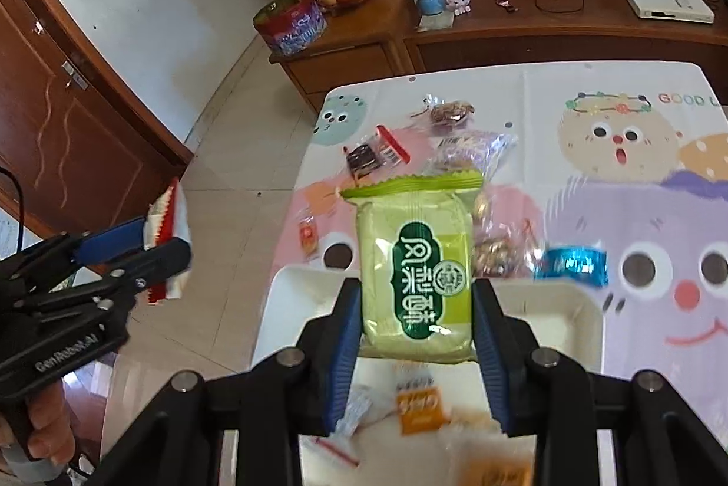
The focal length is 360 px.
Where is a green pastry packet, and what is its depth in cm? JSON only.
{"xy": [413, 223], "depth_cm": 11.6}
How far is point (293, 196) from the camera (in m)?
0.524
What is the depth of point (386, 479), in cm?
28.1
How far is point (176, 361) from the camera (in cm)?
116.3
